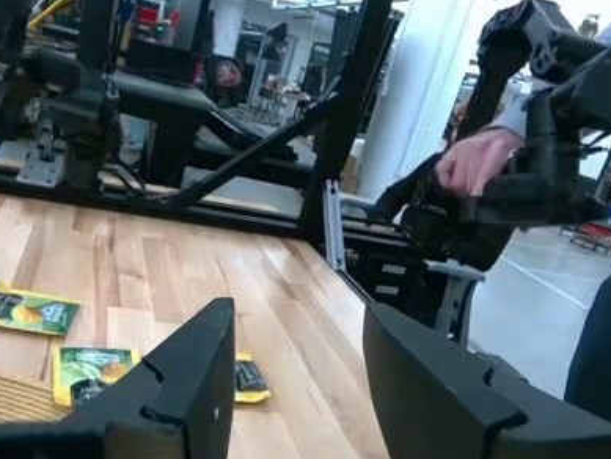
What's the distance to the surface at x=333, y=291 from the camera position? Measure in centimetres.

68.0 cm

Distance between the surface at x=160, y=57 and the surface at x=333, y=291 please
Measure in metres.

0.856 m

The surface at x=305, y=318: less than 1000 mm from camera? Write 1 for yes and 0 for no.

1

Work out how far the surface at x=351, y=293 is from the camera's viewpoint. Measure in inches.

27.2 in

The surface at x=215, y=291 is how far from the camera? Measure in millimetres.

579 mm

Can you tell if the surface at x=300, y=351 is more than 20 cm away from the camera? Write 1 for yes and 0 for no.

1

